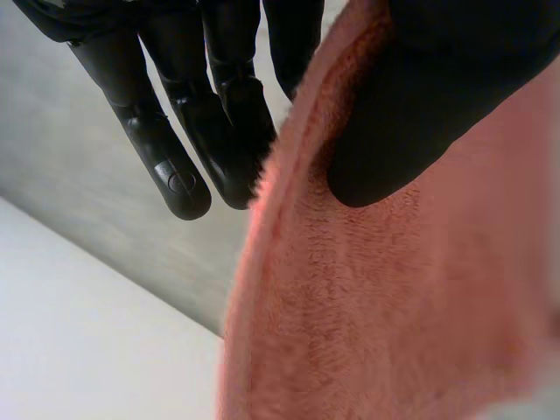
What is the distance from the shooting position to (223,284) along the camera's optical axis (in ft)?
2.13

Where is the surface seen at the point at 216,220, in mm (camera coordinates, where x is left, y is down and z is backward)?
(123, 14, -662)

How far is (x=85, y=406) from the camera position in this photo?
486mm

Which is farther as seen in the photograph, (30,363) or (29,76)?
(29,76)

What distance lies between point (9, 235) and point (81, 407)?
48.5 cm

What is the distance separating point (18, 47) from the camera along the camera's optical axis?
0.88 m

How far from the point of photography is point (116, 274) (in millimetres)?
728

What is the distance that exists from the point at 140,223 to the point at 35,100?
17.93 inches

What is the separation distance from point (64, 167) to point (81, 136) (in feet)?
0.30

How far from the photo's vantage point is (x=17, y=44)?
880 millimetres

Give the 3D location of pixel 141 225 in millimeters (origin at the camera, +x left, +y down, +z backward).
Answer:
(296, 26, -728)

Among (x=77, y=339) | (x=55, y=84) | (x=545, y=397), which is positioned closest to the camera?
(x=545, y=397)

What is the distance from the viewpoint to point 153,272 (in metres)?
0.71

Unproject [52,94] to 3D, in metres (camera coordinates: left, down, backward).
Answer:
(0.558, -0.291, -0.830)

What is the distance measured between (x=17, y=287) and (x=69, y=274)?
3.44 inches

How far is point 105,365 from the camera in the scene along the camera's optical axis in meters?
0.55

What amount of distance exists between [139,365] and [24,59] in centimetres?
83.0

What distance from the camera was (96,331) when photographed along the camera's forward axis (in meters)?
0.60

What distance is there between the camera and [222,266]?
652 mm

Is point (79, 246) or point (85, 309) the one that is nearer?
point (85, 309)

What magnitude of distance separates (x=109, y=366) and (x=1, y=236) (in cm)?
44.7

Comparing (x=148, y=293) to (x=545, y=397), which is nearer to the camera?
(x=545, y=397)

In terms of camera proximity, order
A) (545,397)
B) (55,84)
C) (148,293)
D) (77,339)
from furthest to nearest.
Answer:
(55,84)
(148,293)
(77,339)
(545,397)
